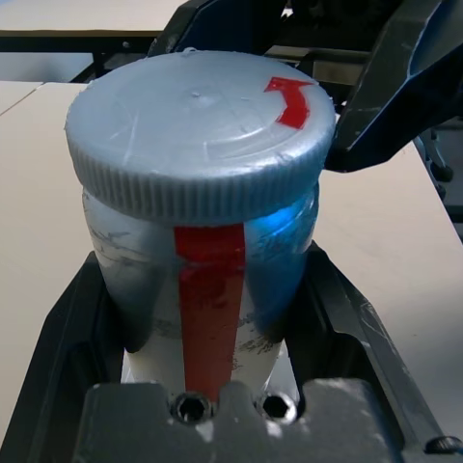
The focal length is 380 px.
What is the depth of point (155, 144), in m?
0.063
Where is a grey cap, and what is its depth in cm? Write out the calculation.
Pixel: (192, 137)
Edge pixels: (66, 133), (329, 142)
Apparent size = sqrt((329 - 66)**2 + (142 - 133)**2) = 263 px
Actual size ~ 4.6 cm
Depth = focal length * actual size / apparent size = 380 * 4.6 / 263 = 6.6 cm
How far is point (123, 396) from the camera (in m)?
0.064
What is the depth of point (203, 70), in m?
0.081
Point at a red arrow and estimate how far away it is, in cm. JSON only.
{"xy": [294, 116], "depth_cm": 6.7}
